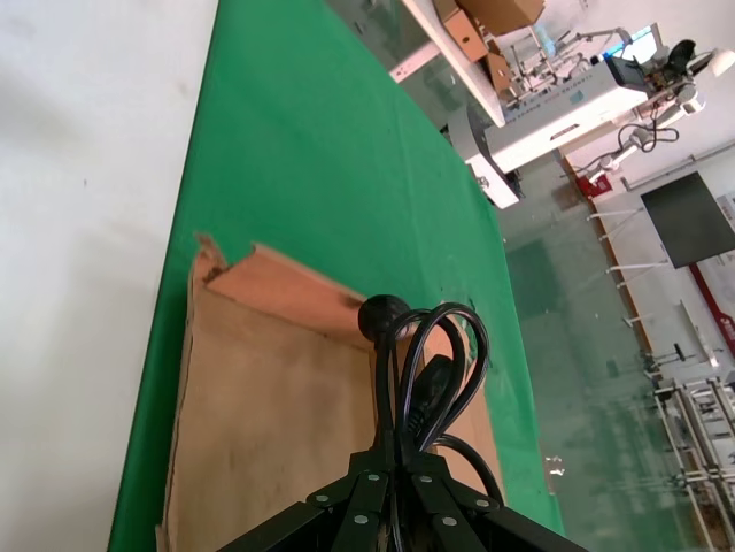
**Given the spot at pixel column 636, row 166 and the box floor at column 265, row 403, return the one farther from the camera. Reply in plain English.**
The spot at pixel column 636, row 166, I'd say.

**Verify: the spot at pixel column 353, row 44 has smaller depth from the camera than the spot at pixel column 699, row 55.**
Yes.

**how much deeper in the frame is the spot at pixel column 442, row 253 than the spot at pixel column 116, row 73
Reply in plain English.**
By about 321 mm.

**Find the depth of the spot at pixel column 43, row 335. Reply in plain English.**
It's about 203 mm away.

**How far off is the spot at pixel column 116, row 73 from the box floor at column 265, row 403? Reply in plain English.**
I get 234 mm.

